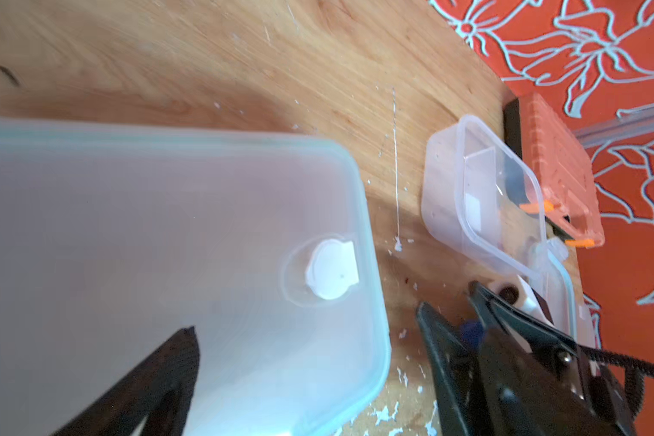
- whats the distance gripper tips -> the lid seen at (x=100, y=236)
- approx. 14.3 centimetres
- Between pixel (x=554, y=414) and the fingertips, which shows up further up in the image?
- the fingertips
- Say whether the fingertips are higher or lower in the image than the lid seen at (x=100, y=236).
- lower
